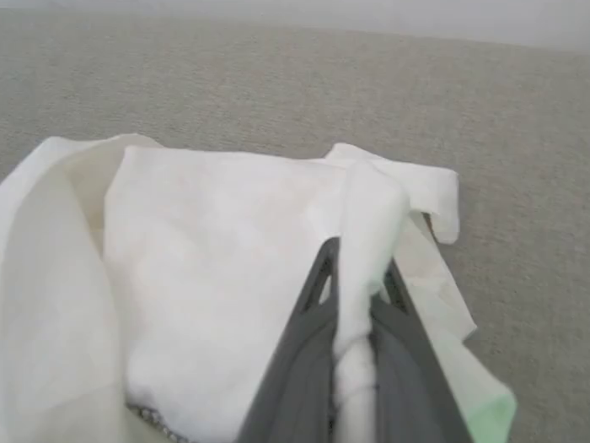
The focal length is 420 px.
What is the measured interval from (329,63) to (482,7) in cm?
19.6

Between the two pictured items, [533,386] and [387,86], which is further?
[387,86]

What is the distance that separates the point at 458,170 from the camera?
231mm

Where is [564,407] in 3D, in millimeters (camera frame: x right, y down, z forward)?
(110, 77, 160)

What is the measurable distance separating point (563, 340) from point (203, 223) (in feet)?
0.538

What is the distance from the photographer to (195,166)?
19.6cm

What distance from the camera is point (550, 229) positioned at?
20.0 centimetres

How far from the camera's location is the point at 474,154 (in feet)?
0.774

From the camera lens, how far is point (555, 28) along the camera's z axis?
14.45 inches

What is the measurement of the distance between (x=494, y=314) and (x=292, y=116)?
0.178 m

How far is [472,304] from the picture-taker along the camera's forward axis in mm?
190

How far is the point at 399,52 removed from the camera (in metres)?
0.305

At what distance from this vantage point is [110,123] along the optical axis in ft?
1.029

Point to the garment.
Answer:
[199, 291]

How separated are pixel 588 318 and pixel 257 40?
1.023 feet

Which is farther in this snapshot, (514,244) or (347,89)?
(347,89)

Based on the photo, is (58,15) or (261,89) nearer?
(261,89)

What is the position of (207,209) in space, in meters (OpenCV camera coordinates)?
(-0.036, -0.005, 0.179)
